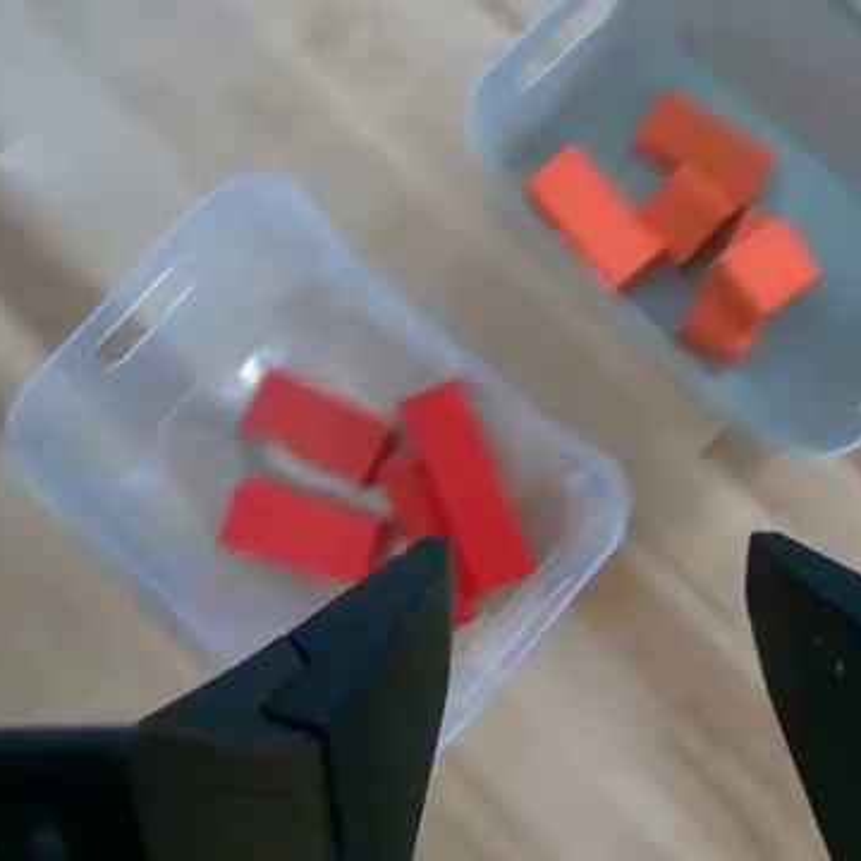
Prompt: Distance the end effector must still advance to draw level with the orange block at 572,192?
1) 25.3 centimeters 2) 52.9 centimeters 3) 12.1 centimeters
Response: 1

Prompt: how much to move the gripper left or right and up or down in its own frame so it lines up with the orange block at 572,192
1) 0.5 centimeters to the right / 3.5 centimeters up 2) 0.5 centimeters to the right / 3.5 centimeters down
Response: 1

